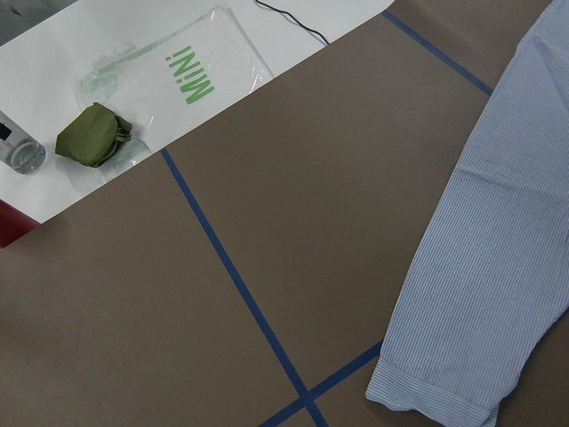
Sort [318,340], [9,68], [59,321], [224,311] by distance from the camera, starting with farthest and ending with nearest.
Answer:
1. [9,68]
2. [59,321]
3. [224,311]
4. [318,340]

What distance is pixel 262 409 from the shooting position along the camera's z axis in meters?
0.428

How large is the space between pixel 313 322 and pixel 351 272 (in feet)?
0.229

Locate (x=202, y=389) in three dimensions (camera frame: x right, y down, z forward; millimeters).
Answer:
(-89, 190, 450)

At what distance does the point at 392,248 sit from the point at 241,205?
7.78 inches

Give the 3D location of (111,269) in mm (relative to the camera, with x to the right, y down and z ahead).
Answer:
(-225, 73, 542)

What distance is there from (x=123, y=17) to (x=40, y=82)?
0.776 ft

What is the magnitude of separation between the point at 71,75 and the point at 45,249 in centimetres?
49.7

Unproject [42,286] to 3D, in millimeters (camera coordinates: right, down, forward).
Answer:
(-321, 96, 553)

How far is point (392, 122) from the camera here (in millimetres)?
554

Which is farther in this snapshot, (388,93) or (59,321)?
(388,93)

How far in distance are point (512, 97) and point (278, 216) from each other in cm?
33.2

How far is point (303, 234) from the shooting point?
0.507 m

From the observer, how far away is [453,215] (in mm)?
478

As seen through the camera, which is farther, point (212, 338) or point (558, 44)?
point (558, 44)

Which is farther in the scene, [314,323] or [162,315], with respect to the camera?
[162,315]

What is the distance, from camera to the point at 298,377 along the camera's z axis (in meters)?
0.436

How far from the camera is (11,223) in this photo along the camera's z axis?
0.618 meters

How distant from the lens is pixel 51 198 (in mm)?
753

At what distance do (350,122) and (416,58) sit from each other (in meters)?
0.139

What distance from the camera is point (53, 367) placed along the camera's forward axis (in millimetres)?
497

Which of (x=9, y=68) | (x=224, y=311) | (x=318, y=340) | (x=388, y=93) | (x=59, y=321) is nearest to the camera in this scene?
(x=318, y=340)

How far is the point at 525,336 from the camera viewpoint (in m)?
0.403
